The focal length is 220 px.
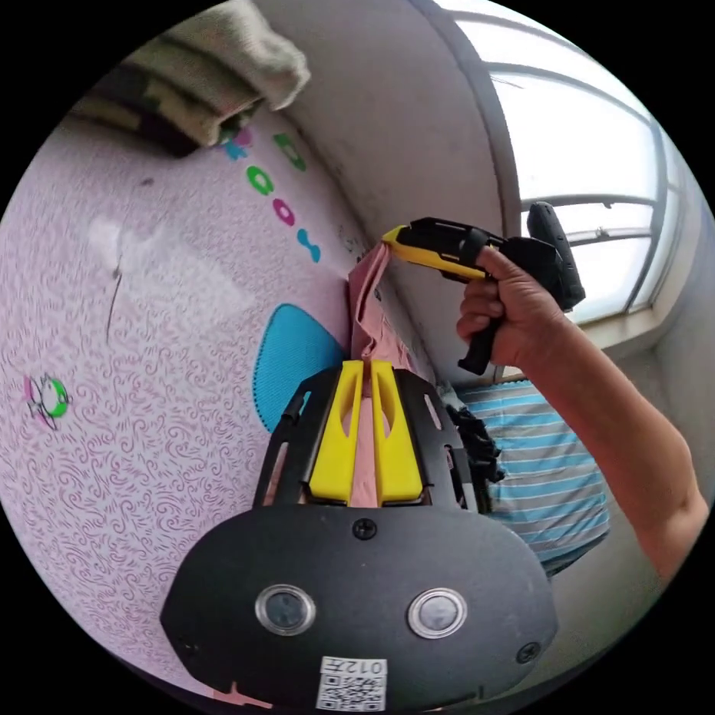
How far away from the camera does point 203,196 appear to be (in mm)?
124

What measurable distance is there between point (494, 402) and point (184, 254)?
166.8 centimetres

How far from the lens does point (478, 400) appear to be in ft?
4.54

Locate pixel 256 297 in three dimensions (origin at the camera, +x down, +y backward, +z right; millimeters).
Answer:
(-52, -170, -87)

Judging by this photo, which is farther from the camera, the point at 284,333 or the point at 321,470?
the point at 284,333

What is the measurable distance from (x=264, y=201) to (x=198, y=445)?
0.820 ft

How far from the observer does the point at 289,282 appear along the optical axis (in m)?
0.22

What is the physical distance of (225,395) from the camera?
126 millimetres

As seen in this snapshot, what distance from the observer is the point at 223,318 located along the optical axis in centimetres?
13.7

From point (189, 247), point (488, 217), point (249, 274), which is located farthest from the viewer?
point (488, 217)

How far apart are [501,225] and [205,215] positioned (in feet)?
2.29

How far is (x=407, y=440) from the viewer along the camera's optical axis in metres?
0.08

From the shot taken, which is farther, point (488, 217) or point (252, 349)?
point (488, 217)

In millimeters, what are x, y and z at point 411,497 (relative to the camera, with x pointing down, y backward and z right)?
(45, -59, 17)

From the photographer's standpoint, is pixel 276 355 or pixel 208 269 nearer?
pixel 208 269

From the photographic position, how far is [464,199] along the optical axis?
1.433 ft

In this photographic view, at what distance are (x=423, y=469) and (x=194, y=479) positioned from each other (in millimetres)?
124

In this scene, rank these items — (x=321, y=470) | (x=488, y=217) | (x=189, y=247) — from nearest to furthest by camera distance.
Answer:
(x=321, y=470), (x=189, y=247), (x=488, y=217)

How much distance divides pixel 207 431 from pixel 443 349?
1128mm

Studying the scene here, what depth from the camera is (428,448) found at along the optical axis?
0.07 meters

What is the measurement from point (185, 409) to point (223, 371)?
0.04 metres

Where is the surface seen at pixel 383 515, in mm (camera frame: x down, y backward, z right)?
(42, -48, 7)

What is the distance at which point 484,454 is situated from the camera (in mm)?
892
